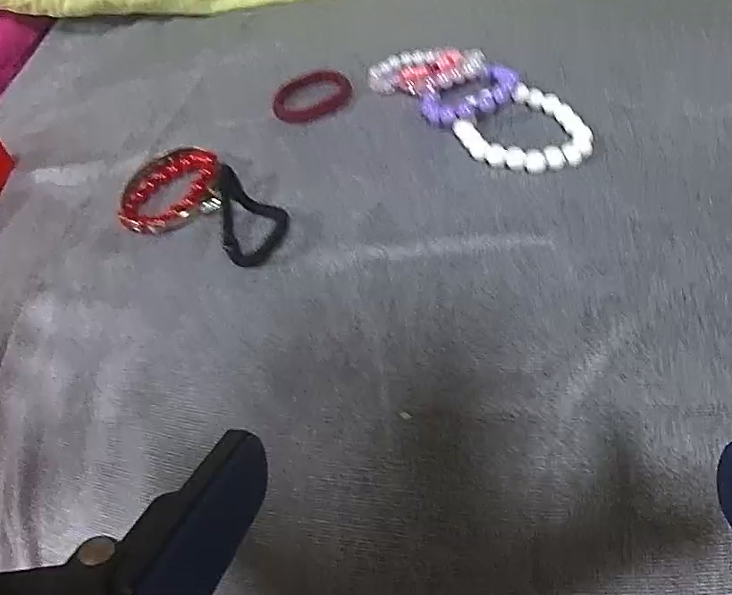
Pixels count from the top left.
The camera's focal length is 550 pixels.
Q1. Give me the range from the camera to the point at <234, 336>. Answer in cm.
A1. 23

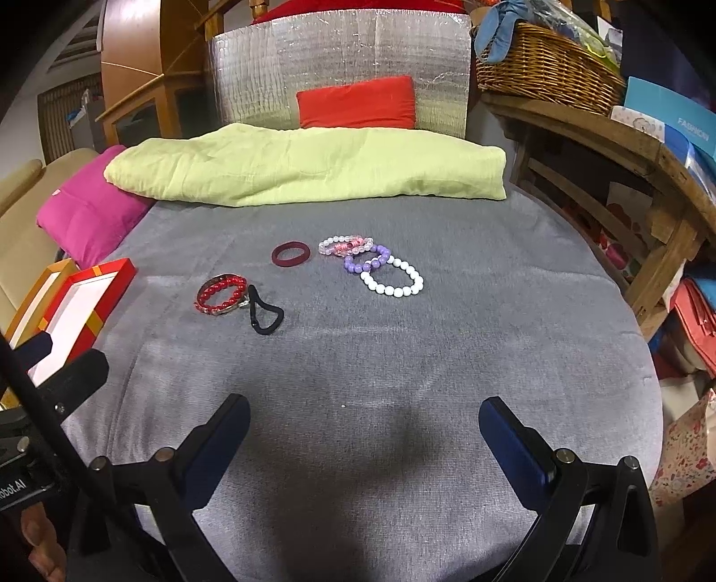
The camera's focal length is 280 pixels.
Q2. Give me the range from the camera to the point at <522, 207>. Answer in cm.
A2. 44

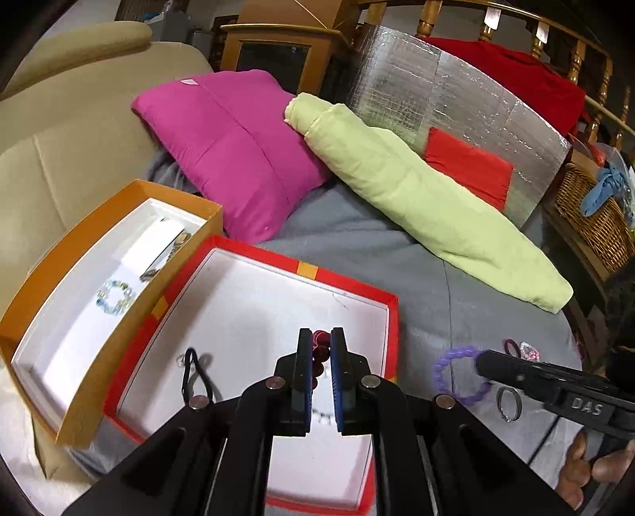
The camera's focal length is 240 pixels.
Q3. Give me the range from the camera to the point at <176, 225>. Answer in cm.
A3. 33

